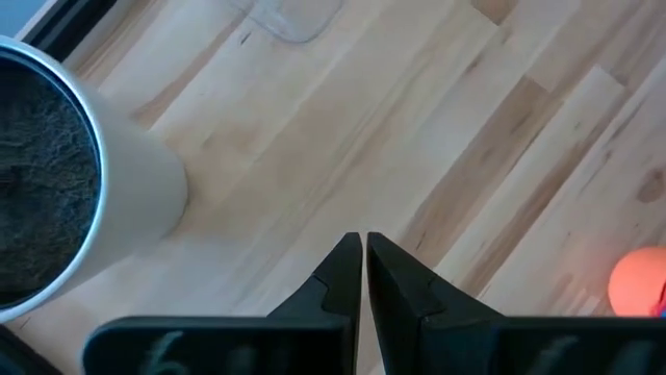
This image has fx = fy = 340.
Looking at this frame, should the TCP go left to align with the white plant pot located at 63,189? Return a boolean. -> True
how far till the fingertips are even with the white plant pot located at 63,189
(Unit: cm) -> Estimated 6 cm.
